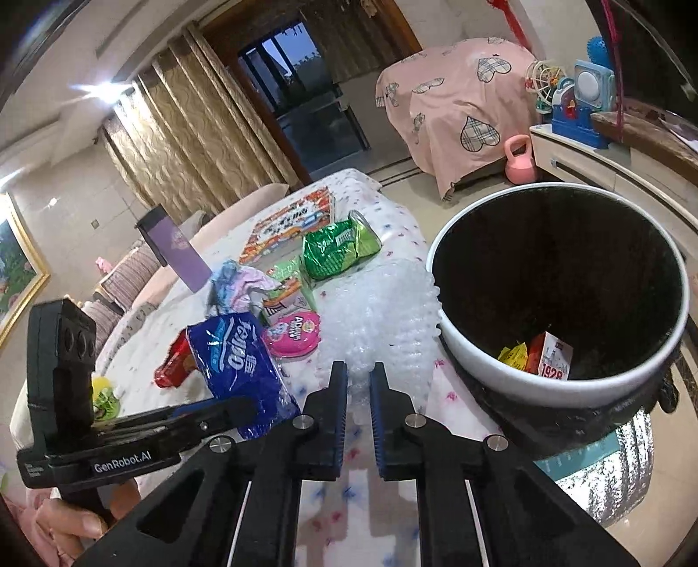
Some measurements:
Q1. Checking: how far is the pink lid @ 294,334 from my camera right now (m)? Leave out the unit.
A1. 0.223

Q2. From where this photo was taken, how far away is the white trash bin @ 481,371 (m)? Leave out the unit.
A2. 0.120

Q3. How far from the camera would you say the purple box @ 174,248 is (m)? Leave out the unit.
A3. 0.439

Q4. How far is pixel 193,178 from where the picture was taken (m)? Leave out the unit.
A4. 2.087

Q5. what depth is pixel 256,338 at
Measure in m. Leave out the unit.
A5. 0.180

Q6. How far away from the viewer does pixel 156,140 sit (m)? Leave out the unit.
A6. 1.807

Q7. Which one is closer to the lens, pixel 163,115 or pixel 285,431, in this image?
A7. pixel 285,431

